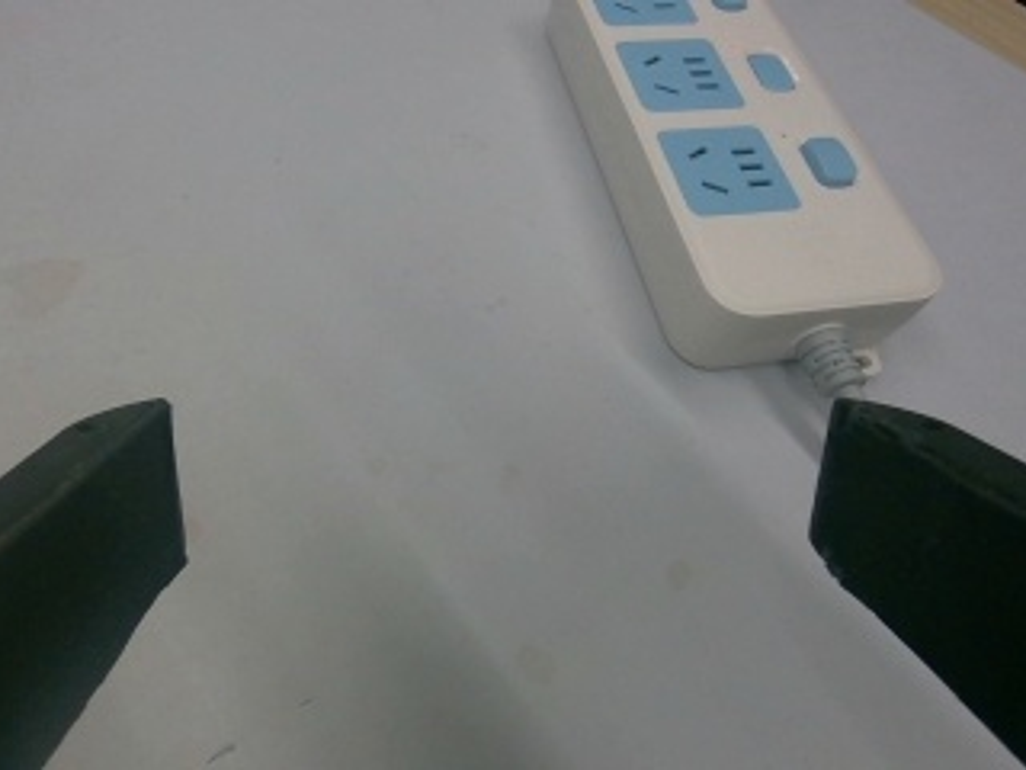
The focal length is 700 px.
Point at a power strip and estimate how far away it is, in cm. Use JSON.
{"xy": [783, 255], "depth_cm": 18.7}
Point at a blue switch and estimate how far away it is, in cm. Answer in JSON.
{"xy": [825, 152], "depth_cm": 20.4}
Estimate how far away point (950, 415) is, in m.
0.20
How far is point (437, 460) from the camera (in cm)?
18.1
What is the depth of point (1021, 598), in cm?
6.8
